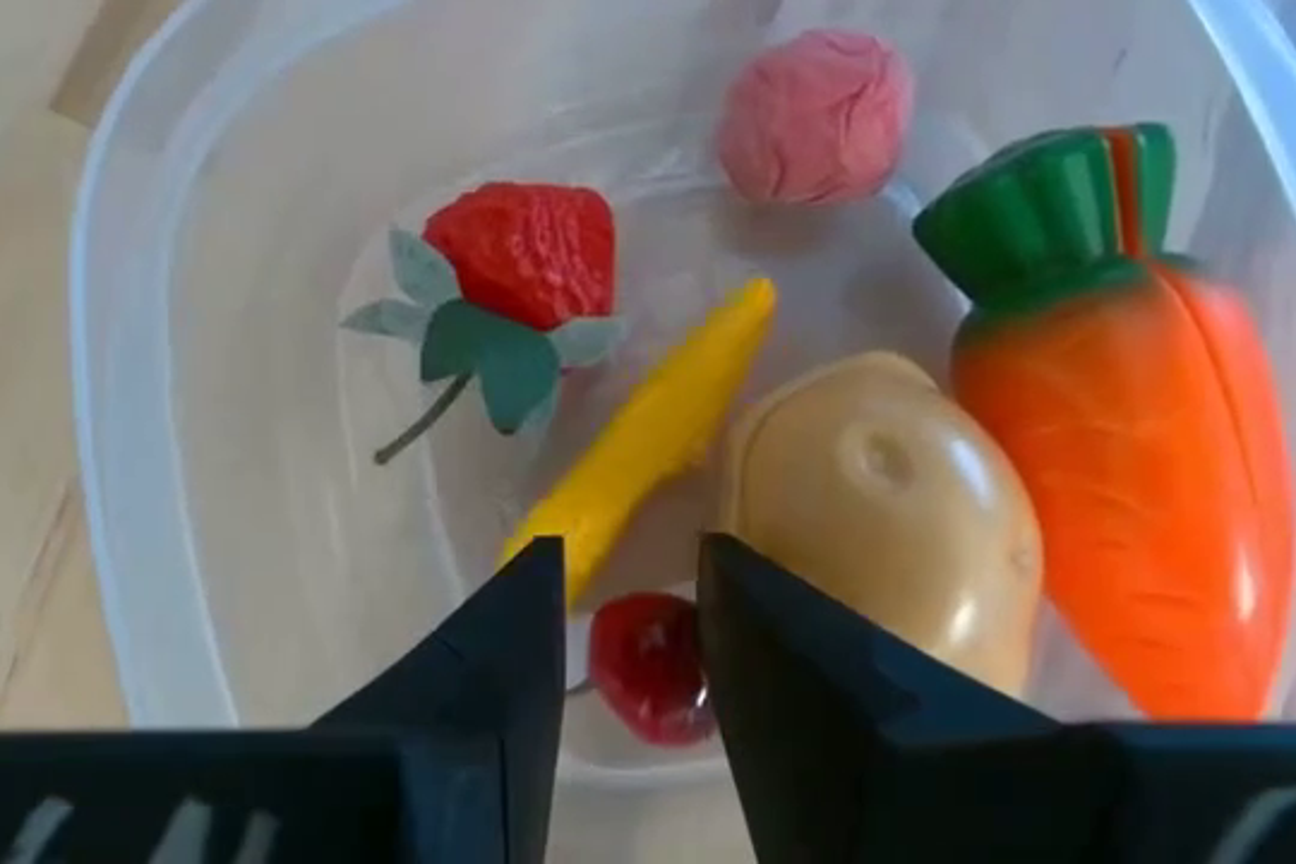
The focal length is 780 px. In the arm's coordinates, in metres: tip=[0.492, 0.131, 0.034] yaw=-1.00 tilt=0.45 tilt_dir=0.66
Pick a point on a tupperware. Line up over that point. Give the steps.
Tupperware: pixel (145, 577)
Spot straight below the gripper: (636, 558)
Gap right in the picture ≈ -0.085 m
Gap up in the picture ≈ -0.004 m
Picture right, in the arm's axes = (cos(yaw), sin(yaw)) = (cos(-1.00), sin(-1.00)) = (0.540, -0.841)
Picture up, in the arm's axes = (-sin(yaw), cos(yaw)) = (0.841, 0.540)
Move = gap right · picture right + gap up · picture up = -0.085 · (0.540, -0.841) + (-0.004) · (0.841, 0.540) = (-0.049, 0.069) m
New position = tip + move = (0.492, 0.131) + (-0.049, 0.069) = (0.443, 0.200) m
Length of the move = √((-0.049)² + 0.069²) = 0.085 m
Lined up already (within 0.02 m)? 0.085 ≥ 0.02, so no
